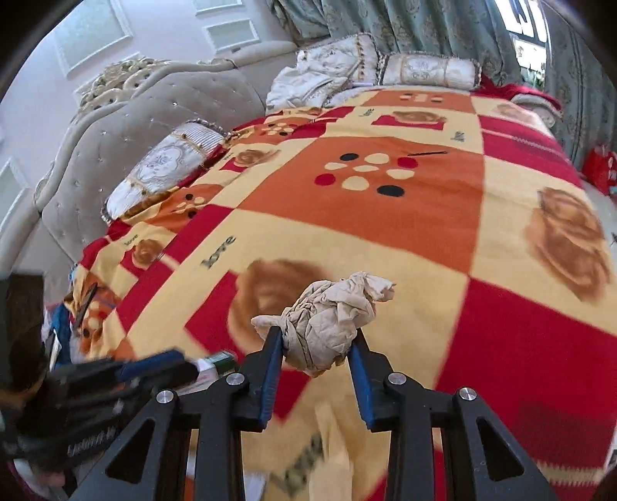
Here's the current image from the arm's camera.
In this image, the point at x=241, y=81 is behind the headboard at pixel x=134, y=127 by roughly 37 cm.
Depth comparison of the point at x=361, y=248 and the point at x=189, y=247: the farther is the point at x=189, y=247.
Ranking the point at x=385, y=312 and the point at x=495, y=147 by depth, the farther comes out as the point at x=495, y=147.
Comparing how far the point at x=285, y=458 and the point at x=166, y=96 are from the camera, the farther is the point at x=166, y=96.
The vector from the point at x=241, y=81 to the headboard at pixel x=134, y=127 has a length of 76 cm.
